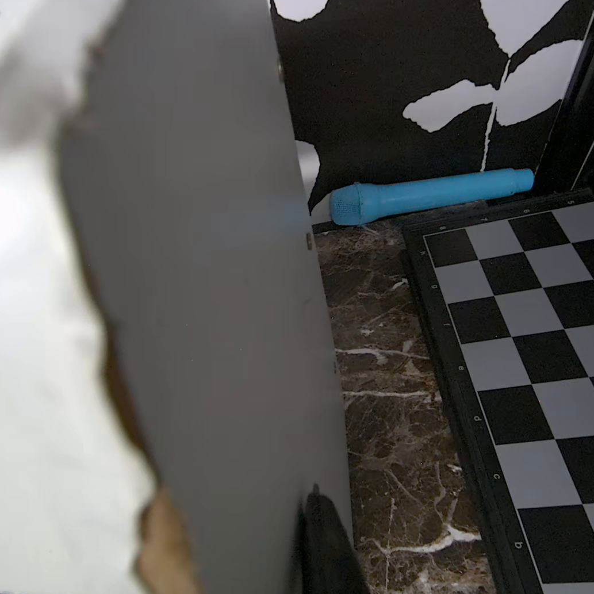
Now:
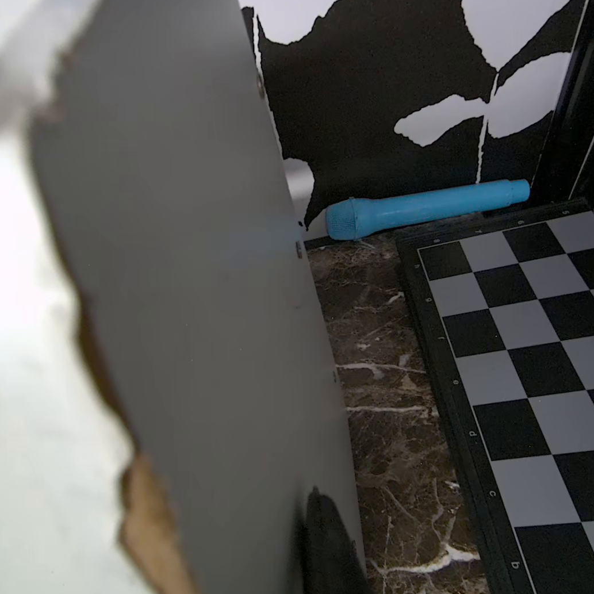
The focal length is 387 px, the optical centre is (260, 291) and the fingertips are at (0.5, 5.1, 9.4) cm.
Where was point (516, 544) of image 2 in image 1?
[519, 525]
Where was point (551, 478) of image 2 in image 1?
[554, 462]
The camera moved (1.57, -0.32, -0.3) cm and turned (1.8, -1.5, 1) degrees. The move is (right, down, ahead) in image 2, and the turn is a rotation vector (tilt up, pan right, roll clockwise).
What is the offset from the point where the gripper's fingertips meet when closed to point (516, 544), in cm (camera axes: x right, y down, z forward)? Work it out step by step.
In image 1: (519, 525)
Lens distortion: small
Corrected for the turn = (519, 525) rotated by (-1.8, 1.5, -1) degrees = (544, 542)
Disparity in x = 544 − 516 = 28 px
Pixels from centre = 544 − 260 = 284 px
Depth = (focal length × move right − pixels from centre × move ahead) ÷ disparity = (387 × 1.57 − 284 × (-0.3)) ÷ 28 = (607.59 − (-85.2)) ÷ 28 = 692.79 ÷ 28 = 24.7 cm
Right of the camera ≈ 16.3 cm
Down from the camera ≈ 15.0 cm
Offset = (right, down, depth) − fingertips = (16.3, 15.0, 24.7) − (0.5, 5.1, 9.4) = (15.8, 9.9, 15.3) cm
If I closed now, would that point be between the fingertips? no
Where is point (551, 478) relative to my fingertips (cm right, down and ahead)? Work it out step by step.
In image 1: (554, 462)
Lens distortion: small
Corrected for the turn = (554, 462) rotated by (-1.8, 1.5, -1) degrees = (578, 475)
Disparity in x = 578 − 551 = 27 px
Pixels from centre = 578 − 260 = 318 px
Depth = (focal length × move right − pixels from centre × move ahead) ÷ disparity = (387 × 1.57 − 318 × (-0.3)) ÷ 27 = (607.59 − (-95.4)) ÷ 27 = 702.99 ÷ 27 = 26.0 cm
Right of the camera ≈ 19.6 cm
Down from the camera ≈ 11.7 cm
Offset = (right, down, depth) − fingertips = (19.6, 11.7, 26.0) − (0.5, 5.1, 9.4) = (19.1, 6.6, 16.6) cm
If I closed now, would that point be between the fingertips? no
